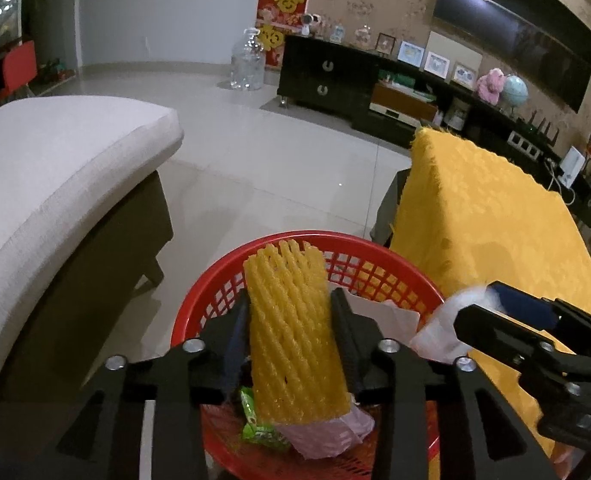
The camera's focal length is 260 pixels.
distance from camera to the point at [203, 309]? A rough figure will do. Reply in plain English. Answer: The point at [203, 309] sits 7 inches from the camera.
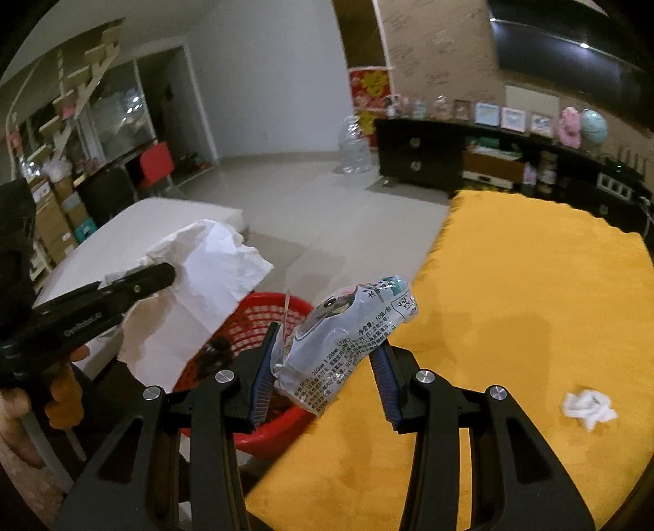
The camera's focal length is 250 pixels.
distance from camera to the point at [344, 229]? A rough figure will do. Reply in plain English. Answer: The point at [344, 229] sits 47 inches from the camera.
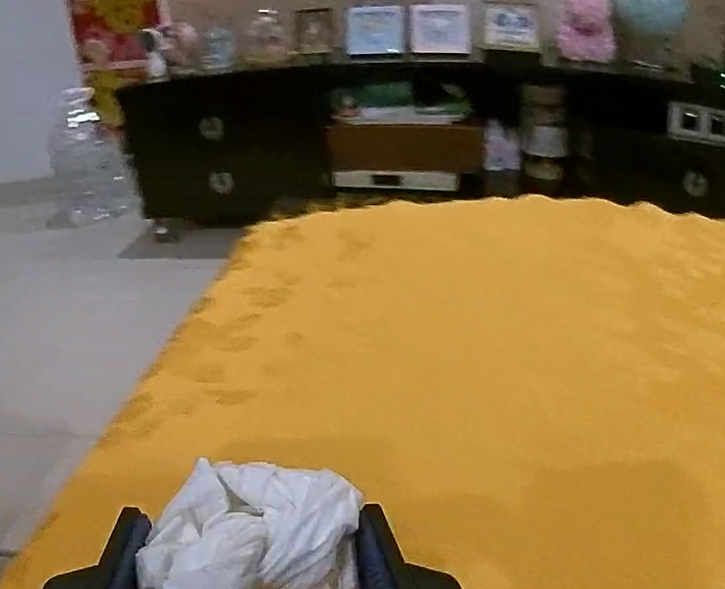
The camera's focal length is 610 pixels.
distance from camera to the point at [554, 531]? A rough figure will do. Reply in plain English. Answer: The point at [554, 531] sits 10 inches from the camera.
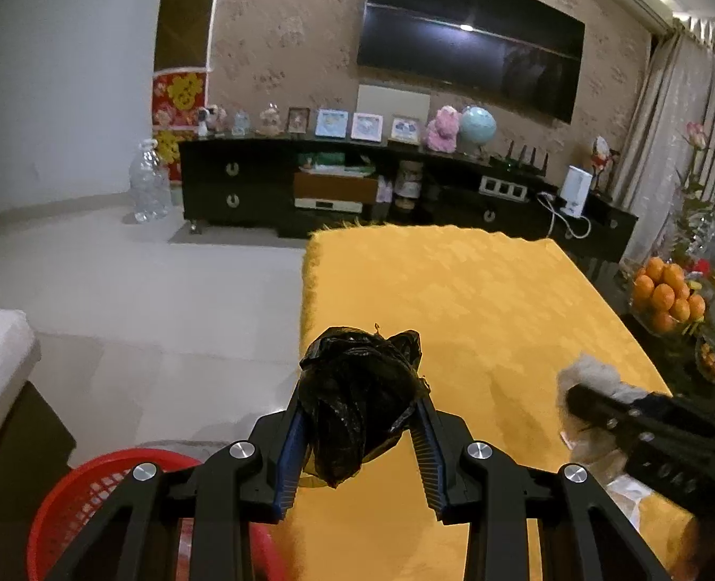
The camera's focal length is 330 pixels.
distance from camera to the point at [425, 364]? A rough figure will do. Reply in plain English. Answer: The point at [425, 364] sits 13 inches from the camera.
